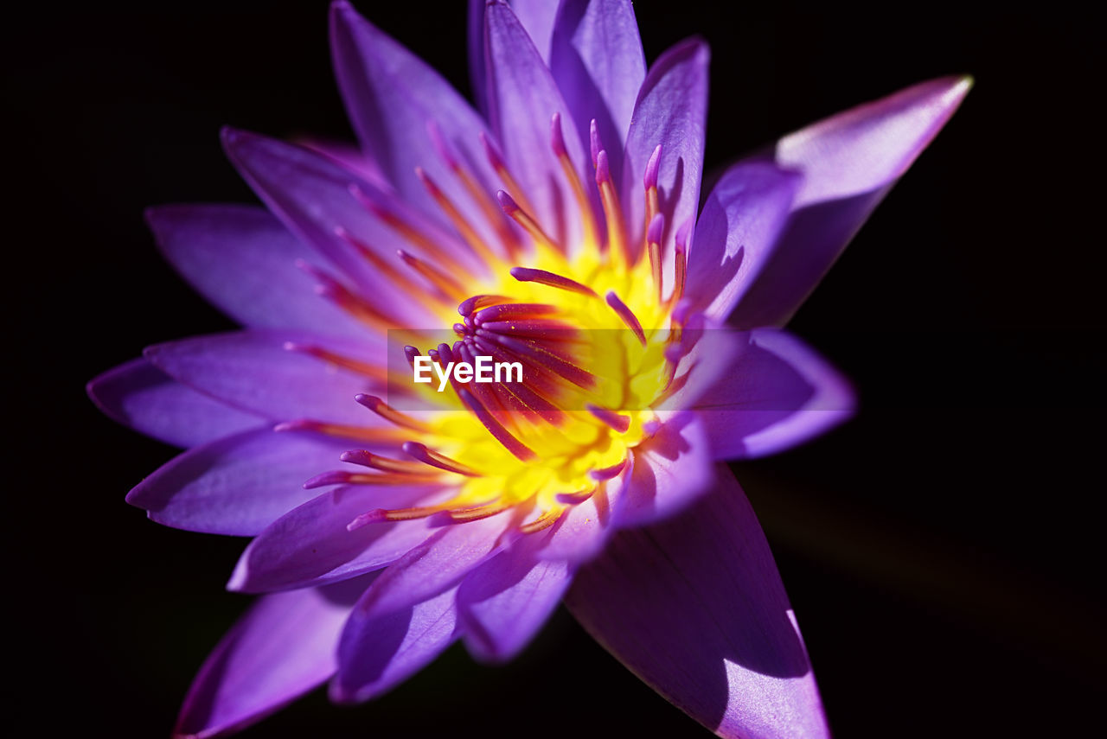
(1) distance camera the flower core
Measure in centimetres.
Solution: 13.2 centimeters
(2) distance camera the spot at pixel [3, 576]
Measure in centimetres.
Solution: 16.1 centimeters
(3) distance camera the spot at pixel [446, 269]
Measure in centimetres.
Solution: 14.6 centimeters
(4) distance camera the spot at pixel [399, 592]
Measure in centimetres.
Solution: 11.5 centimeters
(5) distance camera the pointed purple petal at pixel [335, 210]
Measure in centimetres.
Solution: 14.1 centimeters
